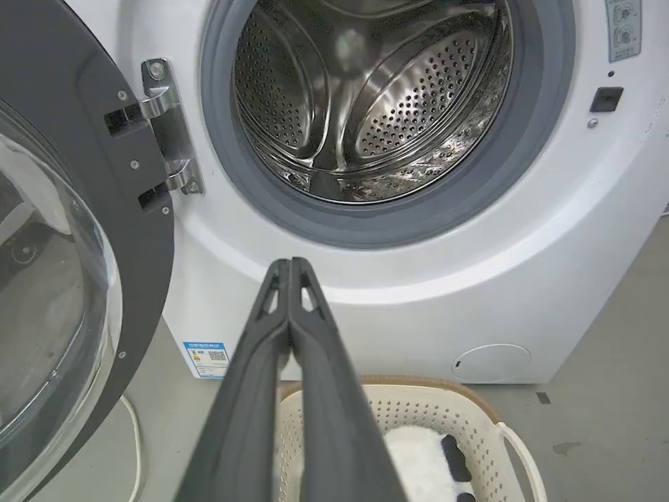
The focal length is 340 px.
How big is the depth gap between the point at (97, 484) and the point at (45, 270)?
approximately 246 mm
What's the camera's distance to the point at (110, 199)?
approximately 266 mm
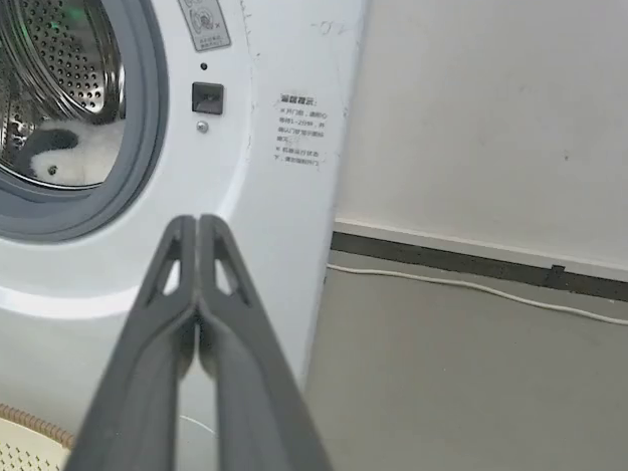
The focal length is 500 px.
What's the camera's distance to the point at (475, 234)?
approximately 960 mm
